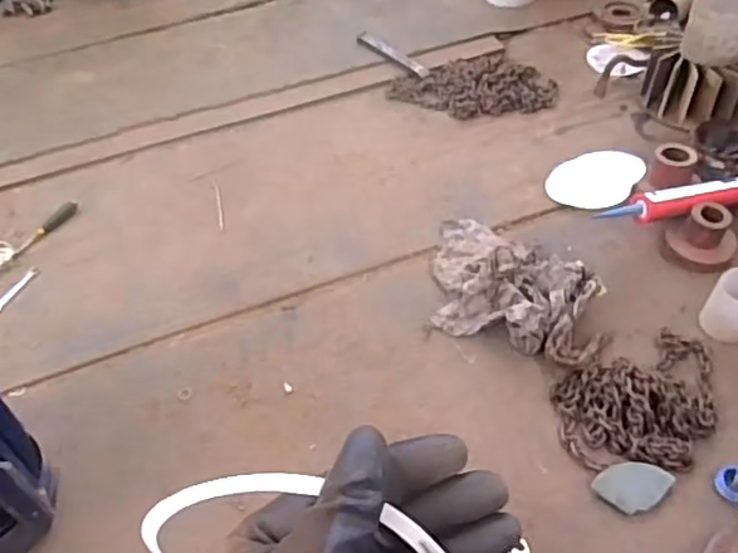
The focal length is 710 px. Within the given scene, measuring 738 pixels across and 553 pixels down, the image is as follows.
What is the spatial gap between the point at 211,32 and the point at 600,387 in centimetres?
136.5

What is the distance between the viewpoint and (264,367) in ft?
3.83

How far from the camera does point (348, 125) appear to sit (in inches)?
62.89

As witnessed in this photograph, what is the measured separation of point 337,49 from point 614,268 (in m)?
0.89

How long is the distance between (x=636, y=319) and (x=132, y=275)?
907mm

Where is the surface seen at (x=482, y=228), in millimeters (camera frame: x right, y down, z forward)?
(216, -93, 1370)

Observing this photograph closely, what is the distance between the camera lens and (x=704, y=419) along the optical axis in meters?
1.08

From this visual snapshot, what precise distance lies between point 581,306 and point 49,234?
1.01m

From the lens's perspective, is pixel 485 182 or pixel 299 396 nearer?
pixel 299 396

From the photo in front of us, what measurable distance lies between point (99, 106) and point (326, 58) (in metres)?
0.56

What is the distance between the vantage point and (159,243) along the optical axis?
1.36m

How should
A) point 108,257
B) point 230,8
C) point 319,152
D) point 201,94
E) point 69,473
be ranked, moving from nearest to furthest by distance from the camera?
point 69,473 < point 108,257 < point 319,152 < point 201,94 < point 230,8

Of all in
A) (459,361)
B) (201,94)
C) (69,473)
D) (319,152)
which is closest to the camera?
(69,473)

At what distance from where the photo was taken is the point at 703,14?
1.47 meters

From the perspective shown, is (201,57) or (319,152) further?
(201,57)

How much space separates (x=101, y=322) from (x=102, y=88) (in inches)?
28.33

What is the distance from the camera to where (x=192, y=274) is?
4.294ft

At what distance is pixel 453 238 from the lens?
1.35m

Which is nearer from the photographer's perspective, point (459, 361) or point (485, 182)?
point (459, 361)

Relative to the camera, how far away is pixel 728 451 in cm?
106.3

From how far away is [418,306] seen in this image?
1239mm

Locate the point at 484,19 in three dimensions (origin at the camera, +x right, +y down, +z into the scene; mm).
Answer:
(308, -687, 1912)

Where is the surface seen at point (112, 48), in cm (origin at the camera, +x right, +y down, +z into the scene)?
(-66.5, -59.1, 182.1)
